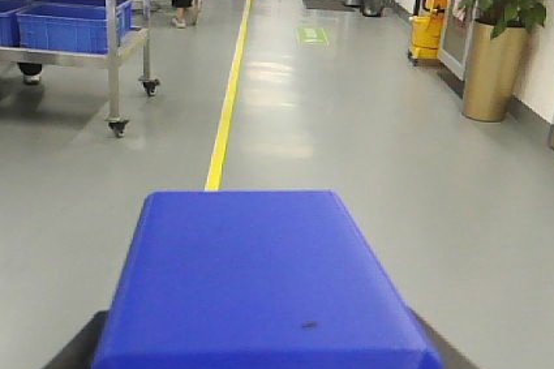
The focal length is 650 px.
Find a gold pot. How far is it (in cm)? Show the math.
Position in the image: (494, 59)
Opposite edges: (487, 120), (500, 35)
Size in the image = √((500 - 487)² + (120 - 35)²) = 86 px
Physical size ≈ 47.2 cm
Depth = focal length · physical size / size in the image = 650 · 47.2 / 86 = 356.7 cm
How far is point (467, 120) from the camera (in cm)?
368.9
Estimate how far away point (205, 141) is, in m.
3.115
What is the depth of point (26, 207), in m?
2.361
